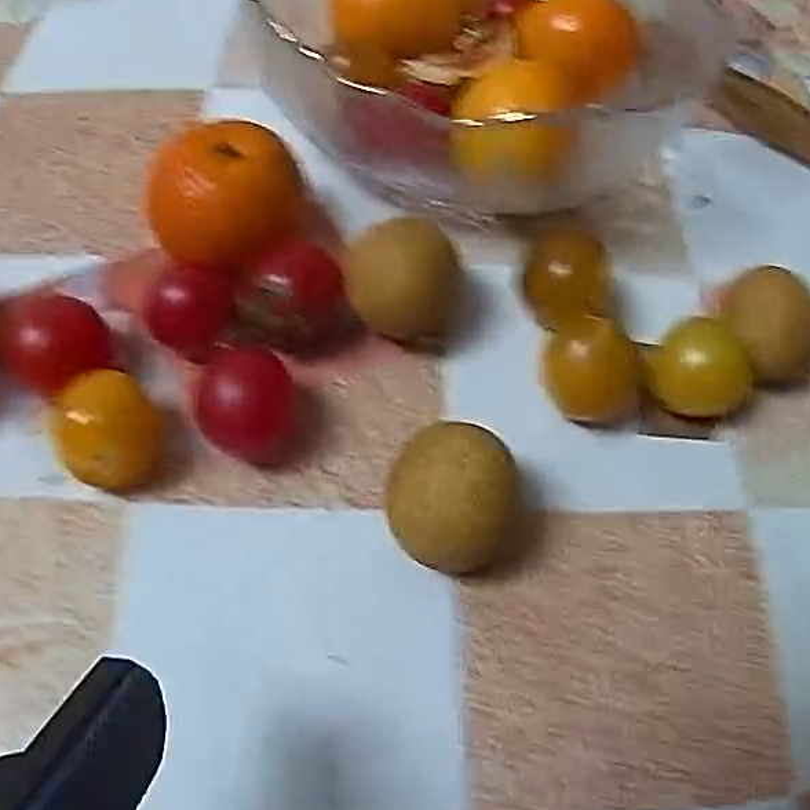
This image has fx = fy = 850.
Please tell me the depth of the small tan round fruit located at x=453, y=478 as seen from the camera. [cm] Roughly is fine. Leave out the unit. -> 15
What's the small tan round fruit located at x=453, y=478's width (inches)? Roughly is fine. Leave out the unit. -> 1
